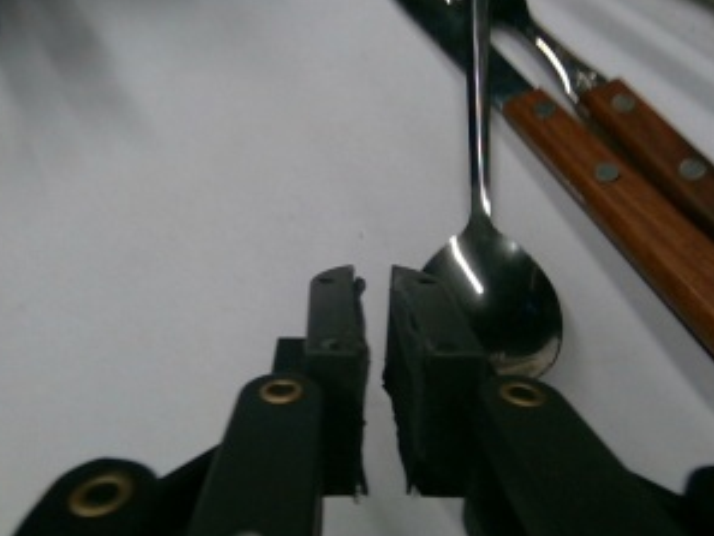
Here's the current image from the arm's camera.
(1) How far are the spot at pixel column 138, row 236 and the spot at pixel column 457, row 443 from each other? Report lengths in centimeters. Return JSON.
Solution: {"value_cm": 12.7}
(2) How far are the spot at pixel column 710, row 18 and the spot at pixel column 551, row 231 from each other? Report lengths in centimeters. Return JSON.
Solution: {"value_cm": 9.5}
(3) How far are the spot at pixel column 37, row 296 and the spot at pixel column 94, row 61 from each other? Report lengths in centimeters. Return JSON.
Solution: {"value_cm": 10.6}
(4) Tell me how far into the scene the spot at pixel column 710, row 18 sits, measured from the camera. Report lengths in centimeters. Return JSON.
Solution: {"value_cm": 17.3}
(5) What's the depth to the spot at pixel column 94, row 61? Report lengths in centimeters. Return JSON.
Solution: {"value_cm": 20.5}
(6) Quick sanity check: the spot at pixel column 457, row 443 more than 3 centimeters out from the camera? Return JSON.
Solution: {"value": true}
